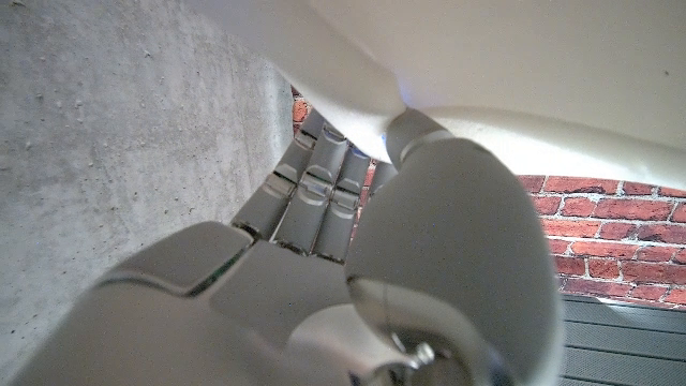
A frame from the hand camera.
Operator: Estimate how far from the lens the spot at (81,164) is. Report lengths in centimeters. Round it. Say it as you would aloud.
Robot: Thirty-two centimetres.
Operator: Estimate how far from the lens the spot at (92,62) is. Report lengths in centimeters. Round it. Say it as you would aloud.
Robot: Thirty-three centimetres.
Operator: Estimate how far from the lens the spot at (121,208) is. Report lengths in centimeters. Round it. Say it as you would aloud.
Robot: Thirty-seven centimetres.
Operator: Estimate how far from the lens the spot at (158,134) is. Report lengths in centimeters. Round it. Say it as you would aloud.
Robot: Forty-three centimetres.
